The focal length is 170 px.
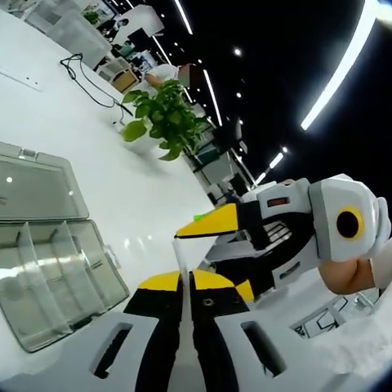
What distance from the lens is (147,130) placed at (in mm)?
561

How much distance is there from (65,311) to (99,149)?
1.281 ft

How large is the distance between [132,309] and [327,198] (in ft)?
0.514

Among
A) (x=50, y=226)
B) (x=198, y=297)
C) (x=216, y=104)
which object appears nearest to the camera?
(x=198, y=297)

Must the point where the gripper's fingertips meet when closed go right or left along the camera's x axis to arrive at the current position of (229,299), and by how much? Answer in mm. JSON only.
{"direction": "right", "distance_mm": 21}

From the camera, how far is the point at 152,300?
0.230 feet

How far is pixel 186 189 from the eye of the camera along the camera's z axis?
1100mm

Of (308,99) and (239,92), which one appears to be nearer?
(308,99)

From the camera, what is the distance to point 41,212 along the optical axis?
0.458ft

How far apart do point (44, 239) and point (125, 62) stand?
283.2 cm

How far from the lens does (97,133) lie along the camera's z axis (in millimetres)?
423

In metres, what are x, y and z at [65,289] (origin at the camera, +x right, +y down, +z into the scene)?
(-0.153, 0.113, 0.138)

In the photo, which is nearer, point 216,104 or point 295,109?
point 295,109

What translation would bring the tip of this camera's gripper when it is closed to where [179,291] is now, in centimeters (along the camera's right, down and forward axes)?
(-0.5, -0.6, -3.2)

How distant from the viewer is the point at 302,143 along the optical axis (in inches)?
125.78

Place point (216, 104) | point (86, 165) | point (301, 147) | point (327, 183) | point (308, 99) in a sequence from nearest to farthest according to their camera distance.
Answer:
1. point (327, 183)
2. point (86, 165)
3. point (308, 99)
4. point (301, 147)
5. point (216, 104)

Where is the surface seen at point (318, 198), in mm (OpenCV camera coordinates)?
(109, 3, 125)

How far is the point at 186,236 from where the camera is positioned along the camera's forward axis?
0.123m

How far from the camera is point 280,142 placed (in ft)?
12.801

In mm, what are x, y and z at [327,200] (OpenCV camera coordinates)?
(112, 4, 114)

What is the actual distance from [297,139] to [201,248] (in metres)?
3.748

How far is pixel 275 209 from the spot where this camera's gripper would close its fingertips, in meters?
0.086

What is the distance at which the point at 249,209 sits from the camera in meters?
0.128

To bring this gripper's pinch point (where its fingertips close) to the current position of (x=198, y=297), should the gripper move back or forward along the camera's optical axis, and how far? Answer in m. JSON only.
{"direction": "back", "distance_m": 0.042}

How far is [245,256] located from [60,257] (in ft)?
4.023

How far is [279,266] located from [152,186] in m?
0.527

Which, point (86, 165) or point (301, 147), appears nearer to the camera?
point (86, 165)
